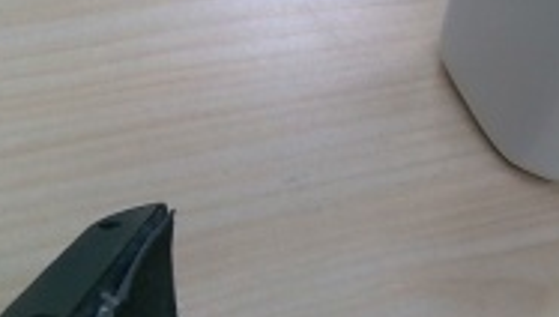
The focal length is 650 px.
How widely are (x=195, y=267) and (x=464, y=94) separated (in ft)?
0.295

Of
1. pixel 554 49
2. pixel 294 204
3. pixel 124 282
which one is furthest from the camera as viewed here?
pixel 294 204

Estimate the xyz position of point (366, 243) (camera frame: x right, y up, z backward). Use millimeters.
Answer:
(21, -21, -158)

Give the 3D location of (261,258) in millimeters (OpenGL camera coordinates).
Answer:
(-4, -24, -154)

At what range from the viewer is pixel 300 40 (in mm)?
203

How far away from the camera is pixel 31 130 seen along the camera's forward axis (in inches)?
6.96

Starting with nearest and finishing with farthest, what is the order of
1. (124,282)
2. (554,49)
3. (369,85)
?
(124,282) < (554,49) < (369,85)

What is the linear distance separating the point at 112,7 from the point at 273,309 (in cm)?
11.5

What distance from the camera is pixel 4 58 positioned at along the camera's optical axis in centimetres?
19.4

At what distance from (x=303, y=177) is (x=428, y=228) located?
1.37 inches

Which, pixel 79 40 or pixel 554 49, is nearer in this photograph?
pixel 554 49

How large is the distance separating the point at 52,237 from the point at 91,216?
0.033 feet

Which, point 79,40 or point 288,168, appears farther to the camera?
point 79,40

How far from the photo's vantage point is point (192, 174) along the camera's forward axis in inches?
6.66

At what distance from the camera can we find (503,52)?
0.160m

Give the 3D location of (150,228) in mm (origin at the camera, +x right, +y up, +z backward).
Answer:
(-18, -10, -94)

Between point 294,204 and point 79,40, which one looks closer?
point 294,204

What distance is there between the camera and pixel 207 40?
0.661ft

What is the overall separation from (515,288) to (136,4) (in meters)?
0.142

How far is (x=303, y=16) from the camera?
0.692 ft

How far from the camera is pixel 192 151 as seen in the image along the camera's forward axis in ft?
0.572

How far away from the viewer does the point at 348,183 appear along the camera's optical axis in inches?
6.65

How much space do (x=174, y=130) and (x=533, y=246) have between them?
9.9cm
